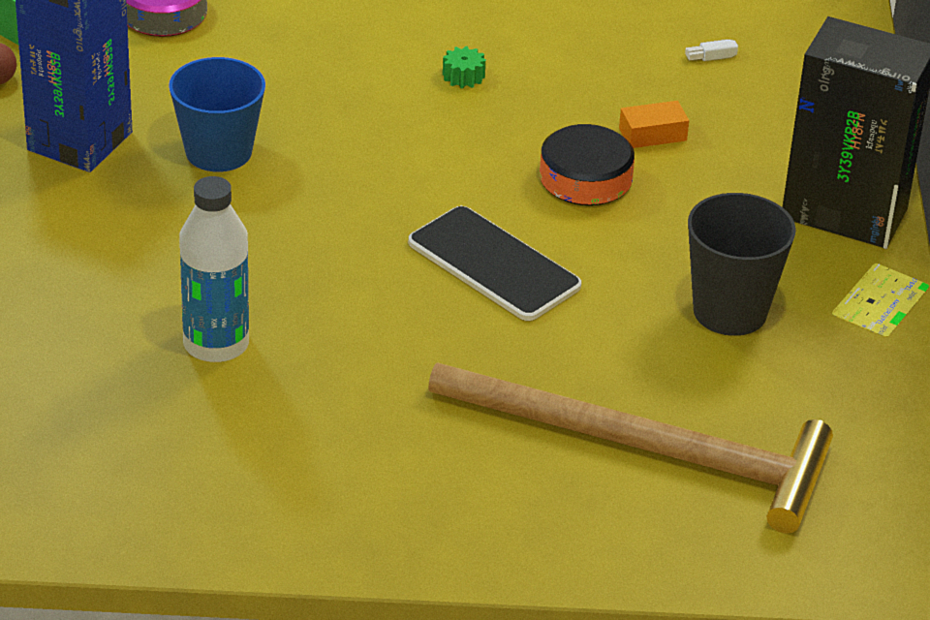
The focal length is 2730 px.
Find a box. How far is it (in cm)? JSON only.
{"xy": [857, 131], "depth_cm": 236.8}
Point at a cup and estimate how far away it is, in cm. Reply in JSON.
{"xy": [736, 260], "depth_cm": 226.1}
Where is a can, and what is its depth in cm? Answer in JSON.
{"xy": [586, 165], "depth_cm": 245.0}
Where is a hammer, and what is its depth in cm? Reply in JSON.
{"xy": [657, 437], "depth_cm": 219.7}
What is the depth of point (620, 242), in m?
2.42
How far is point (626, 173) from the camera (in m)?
2.45
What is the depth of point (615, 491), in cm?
217.8
